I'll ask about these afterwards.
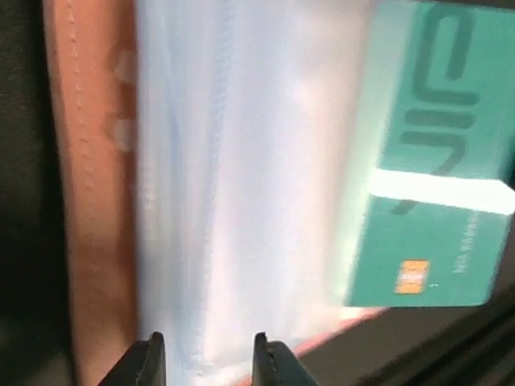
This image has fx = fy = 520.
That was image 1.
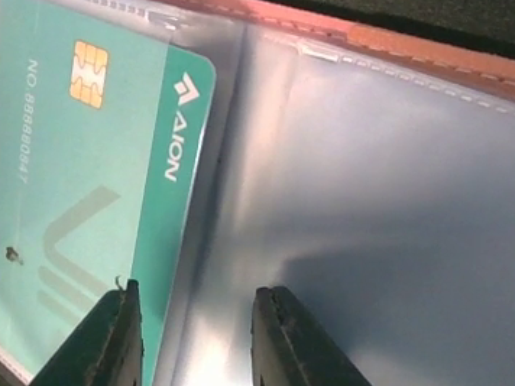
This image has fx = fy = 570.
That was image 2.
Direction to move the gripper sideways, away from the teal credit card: right.
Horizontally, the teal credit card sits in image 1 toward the right.
